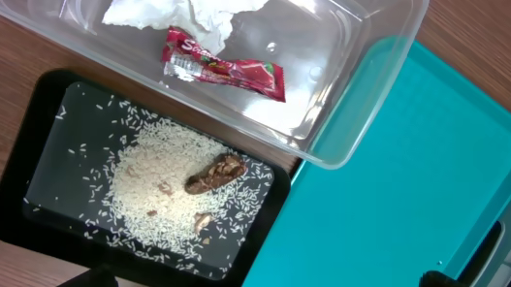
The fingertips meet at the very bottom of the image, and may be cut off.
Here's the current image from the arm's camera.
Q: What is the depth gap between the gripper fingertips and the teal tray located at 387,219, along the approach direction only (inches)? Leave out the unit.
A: 11.4
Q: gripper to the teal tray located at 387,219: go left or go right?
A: right
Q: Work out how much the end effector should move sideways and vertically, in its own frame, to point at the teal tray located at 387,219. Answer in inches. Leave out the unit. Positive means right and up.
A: [6.5, -7.0]
